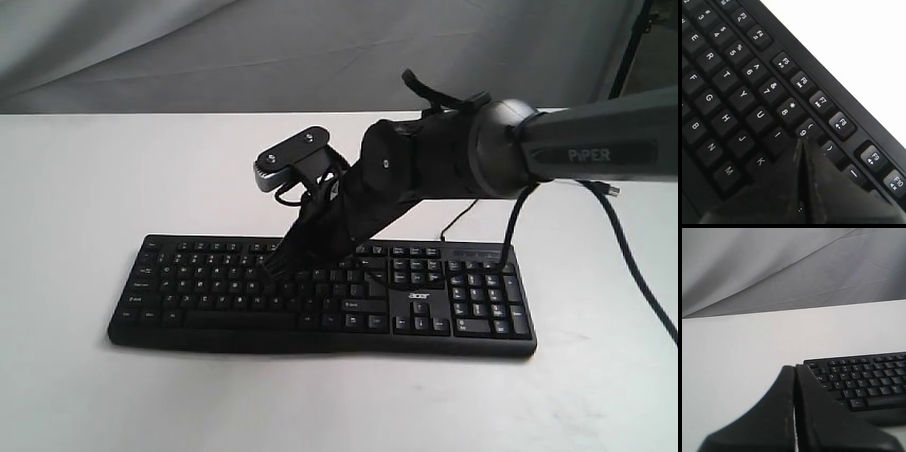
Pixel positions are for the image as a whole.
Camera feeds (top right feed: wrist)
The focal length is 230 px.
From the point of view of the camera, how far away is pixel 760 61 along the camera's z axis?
0.160m

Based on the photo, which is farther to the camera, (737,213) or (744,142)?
(744,142)

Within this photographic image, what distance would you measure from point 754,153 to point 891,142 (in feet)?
0.292

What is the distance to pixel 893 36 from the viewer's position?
18.3 cm

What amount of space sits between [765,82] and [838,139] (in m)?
0.063

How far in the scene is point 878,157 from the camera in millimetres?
147

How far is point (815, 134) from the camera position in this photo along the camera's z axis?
0.492ft

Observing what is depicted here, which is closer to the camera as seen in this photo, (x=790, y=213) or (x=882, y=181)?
(x=790, y=213)

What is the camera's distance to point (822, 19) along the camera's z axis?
18.5 centimetres

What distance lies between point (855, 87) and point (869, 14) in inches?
2.55

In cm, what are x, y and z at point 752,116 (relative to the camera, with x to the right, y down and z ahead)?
(-2.8, 0.3, 15.4)

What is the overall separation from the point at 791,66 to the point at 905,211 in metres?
0.115

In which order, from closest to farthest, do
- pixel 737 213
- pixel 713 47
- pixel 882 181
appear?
1. pixel 737 213
2. pixel 882 181
3. pixel 713 47

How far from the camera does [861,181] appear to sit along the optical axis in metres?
0.145

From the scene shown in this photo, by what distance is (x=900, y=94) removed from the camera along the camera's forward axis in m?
0.175

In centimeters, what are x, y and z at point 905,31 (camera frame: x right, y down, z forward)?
(9.0, -6.5, 18.3)

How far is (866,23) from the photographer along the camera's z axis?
0.186 meters
